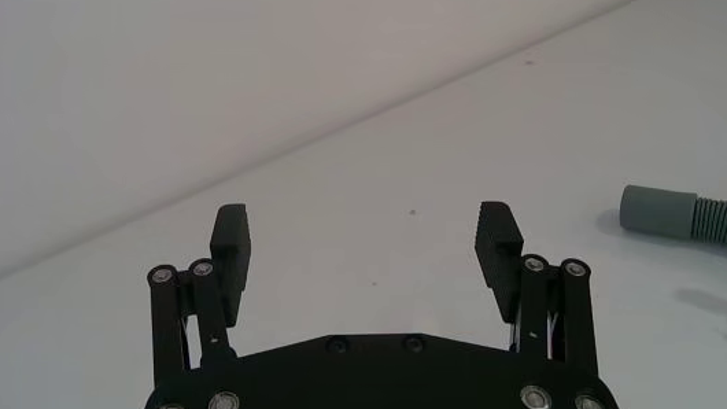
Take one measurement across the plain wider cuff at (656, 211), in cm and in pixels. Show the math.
Real size ≈ 3.0 cm
Endpoints: (654, 233), (660, 190)
Size in pixels = √((660 - 654)² + (233 - 190)²) = 43 px
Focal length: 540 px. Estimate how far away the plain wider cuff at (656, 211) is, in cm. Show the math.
Distance from the camera = focal length · real size / size in pixels = 540 · 3.0 / 43 = 37.7 cm
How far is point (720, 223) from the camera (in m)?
0.334
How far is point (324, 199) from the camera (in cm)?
47.3
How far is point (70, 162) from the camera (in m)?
0.419
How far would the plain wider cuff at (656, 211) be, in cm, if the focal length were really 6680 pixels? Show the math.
Distance from the camera = focal length · real size / size in pixels = 6680 · 3.0 / 43 = 466.0 cm
